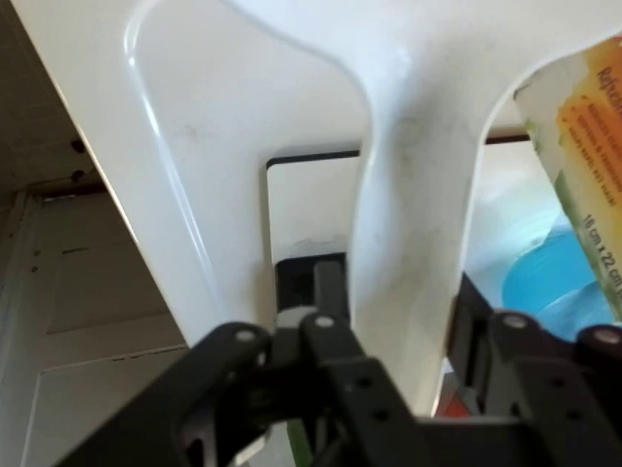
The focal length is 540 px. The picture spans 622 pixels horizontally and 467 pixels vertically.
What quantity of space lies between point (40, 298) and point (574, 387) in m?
1.402

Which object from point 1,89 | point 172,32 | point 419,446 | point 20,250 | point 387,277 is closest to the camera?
point 419,446

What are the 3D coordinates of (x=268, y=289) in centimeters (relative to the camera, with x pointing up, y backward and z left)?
(-4.2, -40.4, 3.3)

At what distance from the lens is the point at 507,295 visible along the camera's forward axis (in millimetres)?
424

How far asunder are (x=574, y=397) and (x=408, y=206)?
0.071 meters

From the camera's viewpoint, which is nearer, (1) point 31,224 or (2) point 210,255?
(2) point 210,255

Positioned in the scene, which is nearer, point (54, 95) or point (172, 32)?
point (172, 32)

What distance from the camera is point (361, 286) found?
160mm

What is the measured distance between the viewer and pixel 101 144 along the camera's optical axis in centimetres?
27.7

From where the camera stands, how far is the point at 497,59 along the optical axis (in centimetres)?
13.6

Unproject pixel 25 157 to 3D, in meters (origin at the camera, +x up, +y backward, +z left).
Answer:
(0.200, -1.390, 0.753)

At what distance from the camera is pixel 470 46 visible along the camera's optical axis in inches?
5.40

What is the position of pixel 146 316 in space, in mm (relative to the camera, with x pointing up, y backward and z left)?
(-193, -1232, 382)

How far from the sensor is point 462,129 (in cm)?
14.2

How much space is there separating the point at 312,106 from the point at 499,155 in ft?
0.404

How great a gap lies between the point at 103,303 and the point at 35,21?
44.96 inches

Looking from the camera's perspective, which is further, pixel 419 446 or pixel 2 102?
pixel 2 102

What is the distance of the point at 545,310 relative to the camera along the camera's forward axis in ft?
1.283

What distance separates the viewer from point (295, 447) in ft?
1.829

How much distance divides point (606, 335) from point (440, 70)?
7.5 cm

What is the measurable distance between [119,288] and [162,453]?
1293 mm

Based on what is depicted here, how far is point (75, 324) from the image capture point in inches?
48.69

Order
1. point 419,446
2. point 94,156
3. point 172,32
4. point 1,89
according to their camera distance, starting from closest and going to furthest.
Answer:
point 419,446
point 172,32
point 94,156
point 1,89
